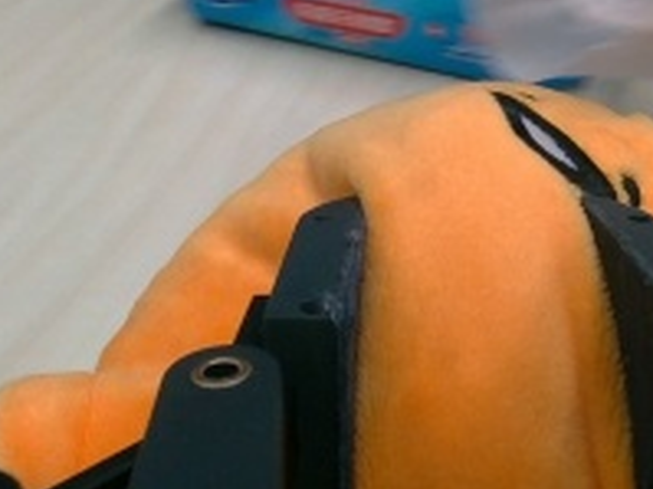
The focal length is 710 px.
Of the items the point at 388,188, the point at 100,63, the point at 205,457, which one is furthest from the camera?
the point at 100,63

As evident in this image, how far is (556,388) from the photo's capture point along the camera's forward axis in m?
0.086

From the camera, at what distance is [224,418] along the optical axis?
0.064 meters

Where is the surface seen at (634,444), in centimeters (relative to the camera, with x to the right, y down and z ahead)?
(3.6, 2.3, 8.0)

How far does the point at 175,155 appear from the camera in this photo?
304 mm

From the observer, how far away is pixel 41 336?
9.99 inches

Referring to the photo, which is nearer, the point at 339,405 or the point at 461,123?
the point at 339,405

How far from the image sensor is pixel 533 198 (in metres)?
0.098

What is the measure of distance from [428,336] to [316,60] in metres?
0.265

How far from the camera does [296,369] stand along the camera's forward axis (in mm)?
76

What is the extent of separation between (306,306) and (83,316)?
0.647ft

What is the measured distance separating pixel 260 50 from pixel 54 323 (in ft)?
0.531

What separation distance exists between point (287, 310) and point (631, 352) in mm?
41

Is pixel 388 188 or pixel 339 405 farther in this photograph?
pixel 388 188

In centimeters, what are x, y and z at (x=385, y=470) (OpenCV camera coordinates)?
(0.7, 2.7, 8.5)

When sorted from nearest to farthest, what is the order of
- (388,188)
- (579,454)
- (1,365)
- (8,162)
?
(579,454), (388,188), (1,365), (8,162)

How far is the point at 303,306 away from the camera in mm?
77

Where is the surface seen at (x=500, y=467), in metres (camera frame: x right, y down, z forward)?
(0.021, 0.026, 0.084)

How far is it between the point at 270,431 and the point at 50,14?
38.6 centimetres

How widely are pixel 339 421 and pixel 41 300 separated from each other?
0.211 meters

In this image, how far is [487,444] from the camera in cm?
8.5

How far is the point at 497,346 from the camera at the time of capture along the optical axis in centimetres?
8.8
